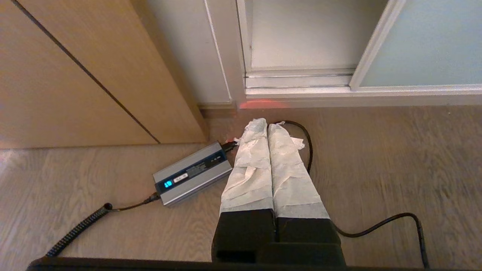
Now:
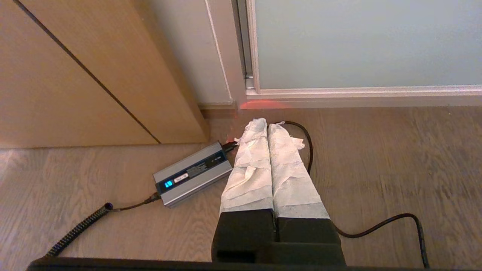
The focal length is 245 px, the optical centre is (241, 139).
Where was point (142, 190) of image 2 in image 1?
[141, 190]
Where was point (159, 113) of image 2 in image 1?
[158, 113]
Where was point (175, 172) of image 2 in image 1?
[175, 172]
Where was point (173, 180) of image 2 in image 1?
[172, 180]
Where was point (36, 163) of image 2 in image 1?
[35, 163]
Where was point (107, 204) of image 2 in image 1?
[106, 205]
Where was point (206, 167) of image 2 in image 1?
[206, 167]
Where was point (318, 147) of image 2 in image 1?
[317, 146]
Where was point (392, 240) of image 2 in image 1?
[392, 240]
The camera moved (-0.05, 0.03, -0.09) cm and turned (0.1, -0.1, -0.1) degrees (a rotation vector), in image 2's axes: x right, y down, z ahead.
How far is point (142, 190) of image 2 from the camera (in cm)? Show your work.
Match in image 1: (141, 190)
Lens distortion: small
With the camera's turn undone = (141, 190) rotated by (-0.1, 0.1, 0.1) degrees = (141, 190)
Parallax in x = 141 - 142 = -1 px, too small to triangulate
Depth by eye ≈ 77.1 cm
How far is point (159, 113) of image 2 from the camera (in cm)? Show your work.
Match in image 1: (158, 113)
Lens distortion: small
With the camera's turn undone = (158, 113) rotated by (-0.1, 0.1, 0.1) degrees = (159, 113)
Parallax in x = 159 - 159 = 0 px, too small to triangulate
Depth by eye ≈ 62.8 cm
